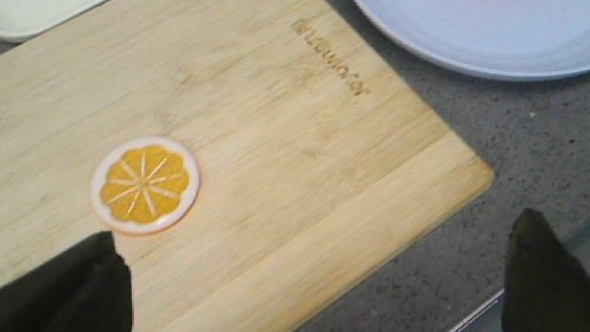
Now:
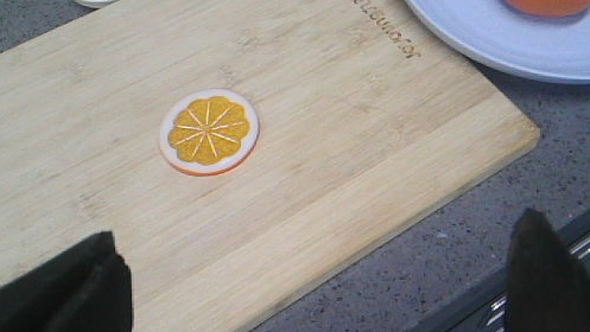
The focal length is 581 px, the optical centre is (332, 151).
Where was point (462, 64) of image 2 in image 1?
[413, 100]
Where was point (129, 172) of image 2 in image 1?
[60, 235]
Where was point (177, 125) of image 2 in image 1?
[110, 179]
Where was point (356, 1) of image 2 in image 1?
[300, 32]
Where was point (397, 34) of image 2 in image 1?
[344, 69]
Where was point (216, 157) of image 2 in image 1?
[154, 214]
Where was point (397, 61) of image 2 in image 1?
[344, 99]
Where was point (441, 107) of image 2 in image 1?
[390, 148]
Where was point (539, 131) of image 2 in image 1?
[492, 172]
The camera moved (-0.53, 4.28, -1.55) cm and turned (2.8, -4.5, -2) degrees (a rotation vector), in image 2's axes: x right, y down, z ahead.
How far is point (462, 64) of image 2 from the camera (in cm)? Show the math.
Same point in image 1: (413, 100)
Lens distortion: small
Without the rotation = (413, 100) rotated by (-2.8, 4.5, 2) degrees = (461, 132)
Disparity in y = 132 - 64 = 68 px
Pixels from centre = 132 - 151 = -19 px
Depth = (focal length * move down - pixels from centre * move ahead) / disparity = (581 * 4.28 - (-19) * (-1.55)) / 68 = (2486.68 - 29.45) / 68 = 2457.23 / 68 = 36.1 cm
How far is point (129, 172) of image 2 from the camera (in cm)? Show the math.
Same point in image 1: (60, 235)
Lens distortion: small
Without the rotation = (60, 235) rotated by (-2.8, 4.5, 2) degrees = (109, 252)
Disparity in y = 252 - 172 = 80 px
Pixels from centre = 252 - 151 = 101 px
Depth = (focal length * move down - pixels from centre * move ahead) / disparity = (581 * 4.28 - 101 * (-1.55)) / 80 = (2486.68 - (-156.55)) / 80 = 2643.23 / 80 = 33.0 cm
